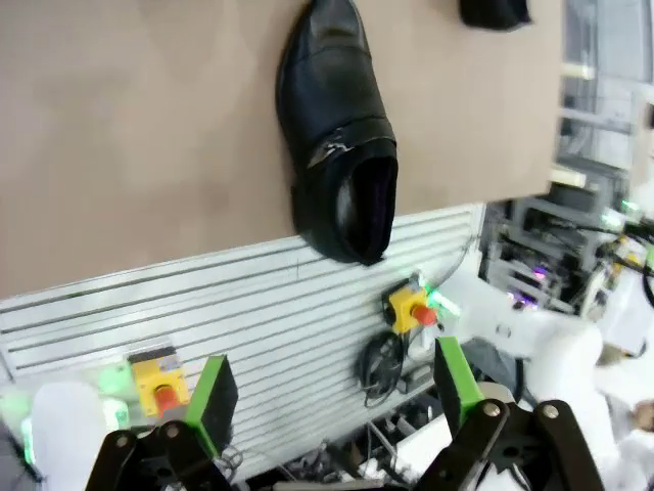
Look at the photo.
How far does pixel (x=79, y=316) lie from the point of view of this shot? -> roughly 41.6 centimetres
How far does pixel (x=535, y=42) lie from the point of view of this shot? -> roughly 57.2 centimetres
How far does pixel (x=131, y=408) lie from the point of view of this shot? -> roughly 49.4 centimetres
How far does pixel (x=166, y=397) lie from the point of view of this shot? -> roughly 44.5 centimetres
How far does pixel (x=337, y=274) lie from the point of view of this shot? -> roughly 66.1 centimetres
